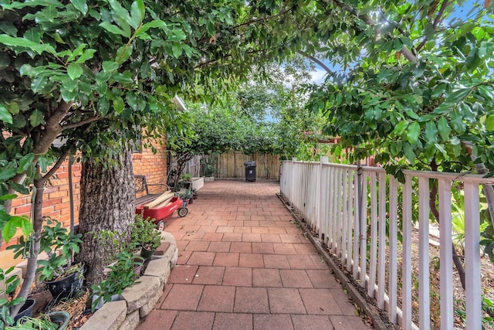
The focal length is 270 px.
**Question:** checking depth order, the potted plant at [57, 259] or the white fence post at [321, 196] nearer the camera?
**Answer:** potted plant

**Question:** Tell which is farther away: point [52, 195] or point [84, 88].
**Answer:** point [52, 195]

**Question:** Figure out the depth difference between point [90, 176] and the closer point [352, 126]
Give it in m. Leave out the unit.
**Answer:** 0.90

